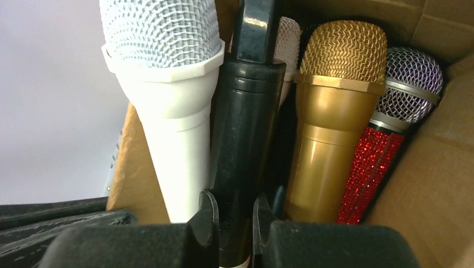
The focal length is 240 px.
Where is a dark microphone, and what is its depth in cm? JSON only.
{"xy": [251, 73], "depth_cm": 9.7}
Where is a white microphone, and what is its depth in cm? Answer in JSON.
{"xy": [163, 47], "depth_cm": 8.7}
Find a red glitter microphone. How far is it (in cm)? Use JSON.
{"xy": [413, 75], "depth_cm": 11.7}
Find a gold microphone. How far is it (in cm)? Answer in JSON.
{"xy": [340, 77], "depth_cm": 10.2}
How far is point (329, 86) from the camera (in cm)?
10.3
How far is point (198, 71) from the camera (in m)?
0.092
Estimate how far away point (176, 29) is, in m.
0.086
